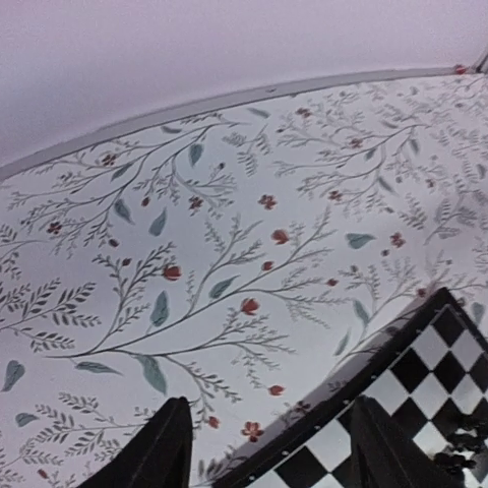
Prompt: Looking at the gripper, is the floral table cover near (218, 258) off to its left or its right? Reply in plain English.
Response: Left, I think.

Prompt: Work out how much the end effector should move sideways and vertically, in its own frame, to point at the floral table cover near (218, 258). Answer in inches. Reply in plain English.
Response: You'd move 1.9 inches left and 2.4 inches down.

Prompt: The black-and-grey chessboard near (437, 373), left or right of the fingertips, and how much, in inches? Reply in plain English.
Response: It comes to 5.9 inches right.

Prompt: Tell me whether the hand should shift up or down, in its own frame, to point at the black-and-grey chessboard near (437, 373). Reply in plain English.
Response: Shift down.

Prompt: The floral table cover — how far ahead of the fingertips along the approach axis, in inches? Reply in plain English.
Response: Approx. 8.2 inches.

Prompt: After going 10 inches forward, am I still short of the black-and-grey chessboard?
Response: No.

